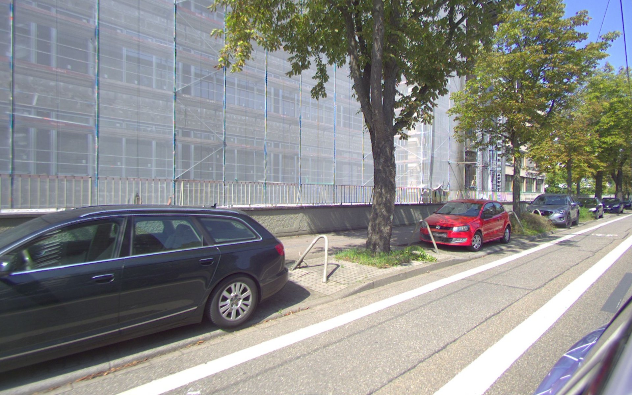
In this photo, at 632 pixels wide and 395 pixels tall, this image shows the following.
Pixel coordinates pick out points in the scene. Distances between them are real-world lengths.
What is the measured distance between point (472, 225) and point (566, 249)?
2.90 metres

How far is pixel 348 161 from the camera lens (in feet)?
77.1

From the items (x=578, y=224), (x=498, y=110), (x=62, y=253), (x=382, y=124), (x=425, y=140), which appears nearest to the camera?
(x=62, y=253)

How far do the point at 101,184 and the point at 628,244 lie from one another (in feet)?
65.6

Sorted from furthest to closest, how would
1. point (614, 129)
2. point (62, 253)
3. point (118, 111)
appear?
point (614, 129)
point (118, 111)
point (62, 253)

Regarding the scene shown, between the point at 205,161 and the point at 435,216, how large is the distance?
11340 millimetres

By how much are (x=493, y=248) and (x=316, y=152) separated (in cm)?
1347

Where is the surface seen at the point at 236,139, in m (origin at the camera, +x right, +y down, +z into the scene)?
(-4.45, -3.07, 19.25)

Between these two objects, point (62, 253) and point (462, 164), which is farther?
point (462, 164)

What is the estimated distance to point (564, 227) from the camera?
620 inches

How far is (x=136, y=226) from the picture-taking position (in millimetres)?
3340

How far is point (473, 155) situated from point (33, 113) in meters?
34.5

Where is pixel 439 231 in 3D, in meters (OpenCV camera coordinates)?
(3.69, 1.06, 9.44)

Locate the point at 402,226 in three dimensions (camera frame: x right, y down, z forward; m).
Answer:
(3.89, 1.37, 14.00)

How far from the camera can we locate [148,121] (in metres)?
16.2

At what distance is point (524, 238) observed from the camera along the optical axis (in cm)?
1179

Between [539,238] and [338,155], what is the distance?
13.4 meters

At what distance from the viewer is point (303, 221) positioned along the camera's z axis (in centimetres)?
1107

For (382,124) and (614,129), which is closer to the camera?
(382,124)

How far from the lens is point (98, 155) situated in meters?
13.5

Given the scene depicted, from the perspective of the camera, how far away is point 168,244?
15.8ft

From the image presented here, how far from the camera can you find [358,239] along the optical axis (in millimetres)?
10335

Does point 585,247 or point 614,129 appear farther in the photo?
point 614,129
